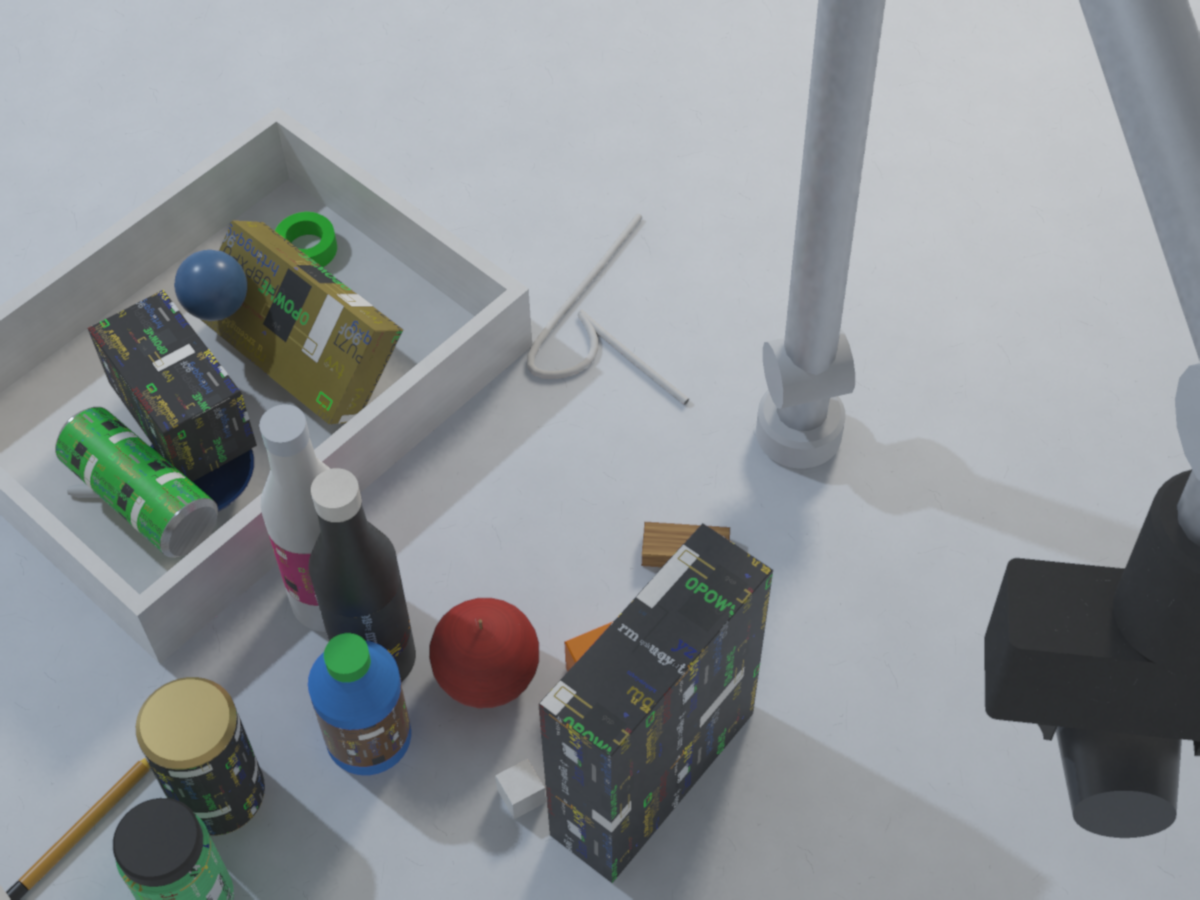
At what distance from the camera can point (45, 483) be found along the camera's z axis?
55.87 inches

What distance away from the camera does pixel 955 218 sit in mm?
1568

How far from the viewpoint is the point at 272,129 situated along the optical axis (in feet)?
5.054

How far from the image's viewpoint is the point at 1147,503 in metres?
1.402

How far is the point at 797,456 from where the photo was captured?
1.405 metres

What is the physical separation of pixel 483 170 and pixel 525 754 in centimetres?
56.7

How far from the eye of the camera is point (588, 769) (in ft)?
3.616

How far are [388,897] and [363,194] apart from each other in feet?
1.947

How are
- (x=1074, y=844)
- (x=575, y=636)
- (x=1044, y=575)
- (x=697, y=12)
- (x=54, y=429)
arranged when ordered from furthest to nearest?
(x=697, y=12)
(x=54, y=429)
(x=575, y=636)
(x=1074, y=844)
(x=1044, y=575)

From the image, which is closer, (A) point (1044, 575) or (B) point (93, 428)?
(A) point (1044, 575)

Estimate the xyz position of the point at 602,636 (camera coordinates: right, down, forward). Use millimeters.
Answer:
(2, 115, 1105)

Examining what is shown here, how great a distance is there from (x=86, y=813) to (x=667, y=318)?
1.996 feet

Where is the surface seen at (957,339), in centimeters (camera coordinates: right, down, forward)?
(29.7, -9.2, 149.4)

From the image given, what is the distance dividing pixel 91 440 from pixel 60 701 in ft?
0.639

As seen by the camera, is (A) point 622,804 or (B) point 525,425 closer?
(A) point 622,804

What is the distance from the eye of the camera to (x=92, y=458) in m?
1.344

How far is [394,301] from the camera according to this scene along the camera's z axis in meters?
1.518
